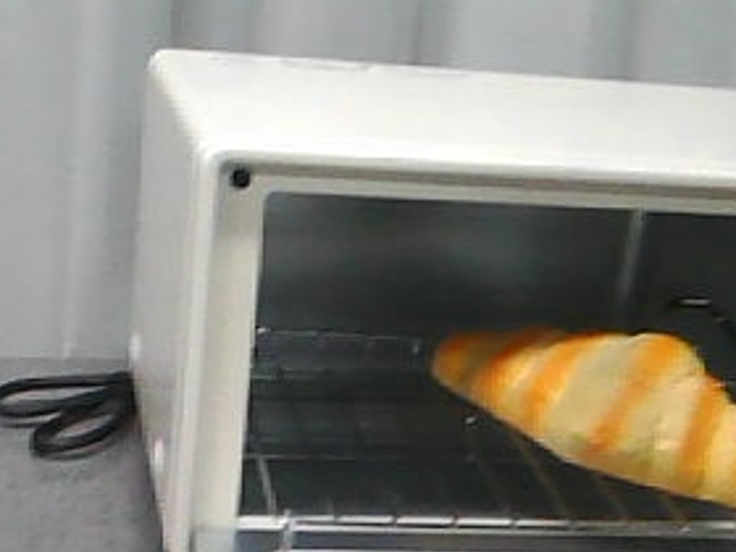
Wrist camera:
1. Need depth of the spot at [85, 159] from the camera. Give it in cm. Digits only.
71.6
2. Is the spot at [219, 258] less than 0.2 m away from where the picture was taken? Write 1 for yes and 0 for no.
0
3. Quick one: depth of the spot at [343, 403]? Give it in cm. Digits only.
64.4
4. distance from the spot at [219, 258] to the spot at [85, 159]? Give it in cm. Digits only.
28.2
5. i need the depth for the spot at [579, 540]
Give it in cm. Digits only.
53.6
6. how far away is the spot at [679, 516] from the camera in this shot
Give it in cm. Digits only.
56.5
